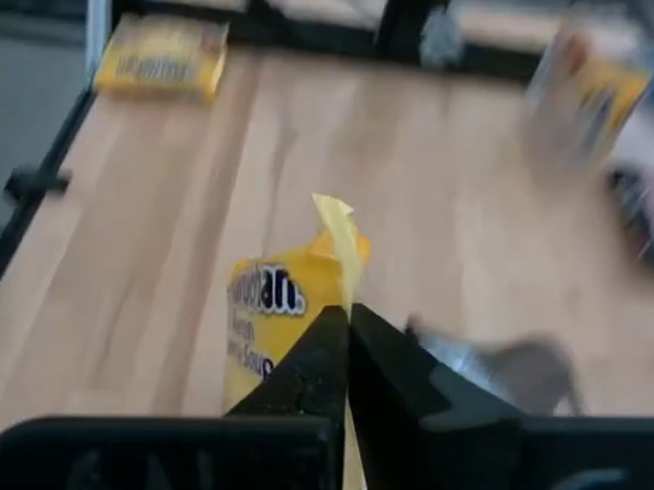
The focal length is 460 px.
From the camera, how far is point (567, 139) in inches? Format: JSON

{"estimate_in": 20.9}

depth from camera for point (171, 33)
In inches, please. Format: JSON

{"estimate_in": 21.6}

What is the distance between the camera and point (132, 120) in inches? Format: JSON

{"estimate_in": 19.8}

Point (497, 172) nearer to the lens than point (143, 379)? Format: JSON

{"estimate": false}

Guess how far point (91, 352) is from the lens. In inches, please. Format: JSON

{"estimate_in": 14.2}

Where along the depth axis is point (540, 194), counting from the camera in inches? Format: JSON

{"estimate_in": 20.5}

